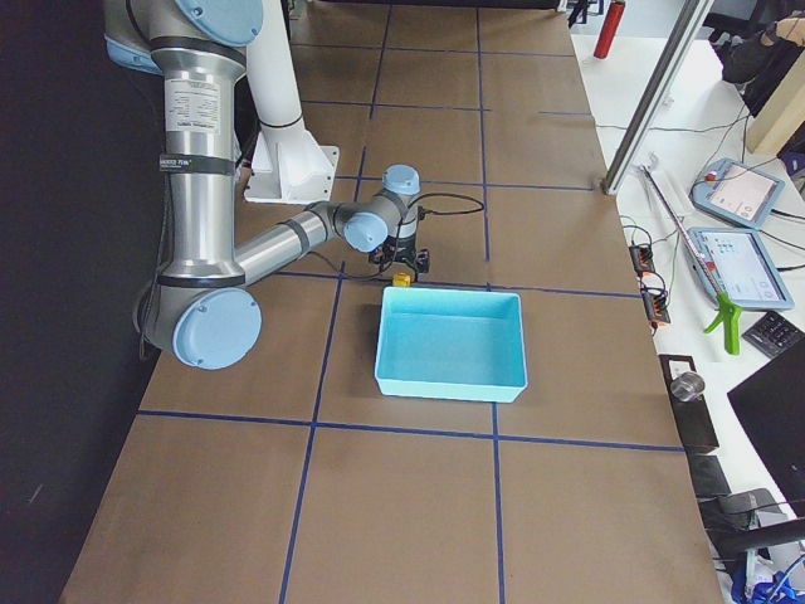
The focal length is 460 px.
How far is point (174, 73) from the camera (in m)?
0.577
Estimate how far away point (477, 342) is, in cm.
113.4
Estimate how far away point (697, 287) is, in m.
1.362
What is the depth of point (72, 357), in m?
0.945
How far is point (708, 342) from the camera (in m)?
1.261
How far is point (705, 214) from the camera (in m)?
1.521
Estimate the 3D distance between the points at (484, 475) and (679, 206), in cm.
113.8
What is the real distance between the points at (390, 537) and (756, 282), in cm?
124.2
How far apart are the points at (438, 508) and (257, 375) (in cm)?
50.2
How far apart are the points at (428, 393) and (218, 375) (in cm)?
49.4
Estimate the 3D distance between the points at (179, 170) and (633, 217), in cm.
140.6
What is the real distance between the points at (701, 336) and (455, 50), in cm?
144.9
